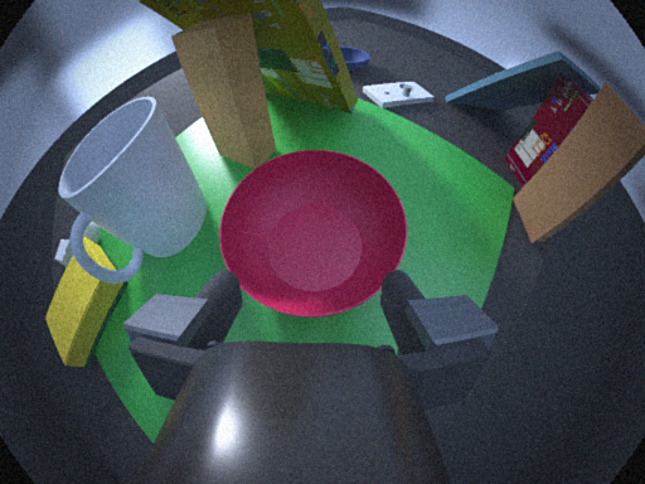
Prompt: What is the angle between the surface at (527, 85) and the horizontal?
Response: approx. 50 degrees

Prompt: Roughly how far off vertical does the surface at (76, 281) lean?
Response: approx. 90 degrees

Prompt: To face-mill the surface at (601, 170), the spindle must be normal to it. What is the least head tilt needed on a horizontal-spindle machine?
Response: approx. 0 degrees

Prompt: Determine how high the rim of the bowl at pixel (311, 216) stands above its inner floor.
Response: approx. 4.2cm

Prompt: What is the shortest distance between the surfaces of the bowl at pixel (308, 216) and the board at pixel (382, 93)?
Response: approx. 15.7cm

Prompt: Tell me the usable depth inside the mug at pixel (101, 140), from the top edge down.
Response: approx. 10.8cm

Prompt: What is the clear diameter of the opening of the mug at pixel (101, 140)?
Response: approx. 8.9cm

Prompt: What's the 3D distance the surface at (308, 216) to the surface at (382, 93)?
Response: approx. 21.9cm

